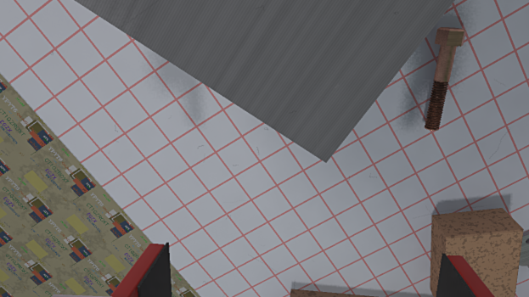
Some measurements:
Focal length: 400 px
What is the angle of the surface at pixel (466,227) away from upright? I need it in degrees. 0°
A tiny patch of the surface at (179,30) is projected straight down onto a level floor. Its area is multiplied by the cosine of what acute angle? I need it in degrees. 0°
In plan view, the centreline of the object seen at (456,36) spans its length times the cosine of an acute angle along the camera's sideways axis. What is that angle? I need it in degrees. 88°
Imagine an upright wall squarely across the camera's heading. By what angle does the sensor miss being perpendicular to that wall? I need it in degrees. 21°
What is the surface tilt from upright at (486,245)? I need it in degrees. 90°
